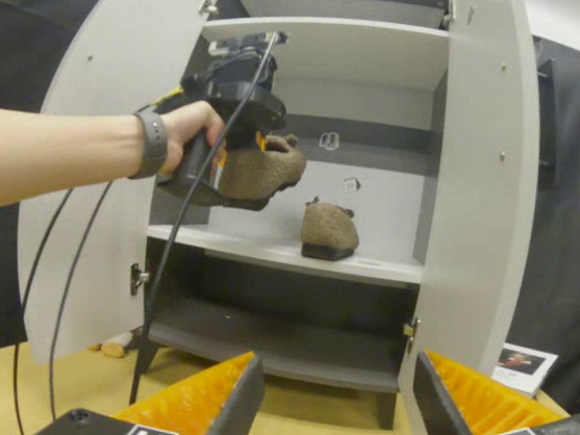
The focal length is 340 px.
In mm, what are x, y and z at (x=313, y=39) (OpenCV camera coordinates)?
(32, -382, 546)

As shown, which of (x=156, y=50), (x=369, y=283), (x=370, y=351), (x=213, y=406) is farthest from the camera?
(x=369, y=283)

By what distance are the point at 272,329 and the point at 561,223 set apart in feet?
3.172

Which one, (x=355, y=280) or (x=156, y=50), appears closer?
(x=156, y=50)

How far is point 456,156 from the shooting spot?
363 millimetres

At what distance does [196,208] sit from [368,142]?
43.1 cm

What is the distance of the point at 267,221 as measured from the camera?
0.782m

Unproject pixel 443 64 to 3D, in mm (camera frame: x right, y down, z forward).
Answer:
(286, -347, 539)

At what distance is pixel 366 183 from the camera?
732 millimetres

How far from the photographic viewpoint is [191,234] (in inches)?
21.21

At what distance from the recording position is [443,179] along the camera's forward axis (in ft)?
1.353

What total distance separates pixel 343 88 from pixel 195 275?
1.985ft

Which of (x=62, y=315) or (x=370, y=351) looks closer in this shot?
(x=62, y=315)

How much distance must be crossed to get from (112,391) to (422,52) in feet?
2.836

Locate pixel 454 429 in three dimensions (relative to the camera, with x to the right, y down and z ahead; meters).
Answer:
(0.048, 0.075, 0.074)

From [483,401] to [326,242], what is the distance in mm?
367

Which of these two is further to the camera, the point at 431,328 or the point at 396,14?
the point at 396,14

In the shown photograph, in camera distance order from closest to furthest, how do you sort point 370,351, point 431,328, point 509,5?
1. point 509,5
2. point 431,328
3. point 370,351

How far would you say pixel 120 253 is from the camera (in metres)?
0.484

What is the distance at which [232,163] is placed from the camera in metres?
0.390

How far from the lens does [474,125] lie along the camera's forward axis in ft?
1.017

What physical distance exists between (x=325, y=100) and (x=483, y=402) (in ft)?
2.571

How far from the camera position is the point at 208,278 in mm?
759
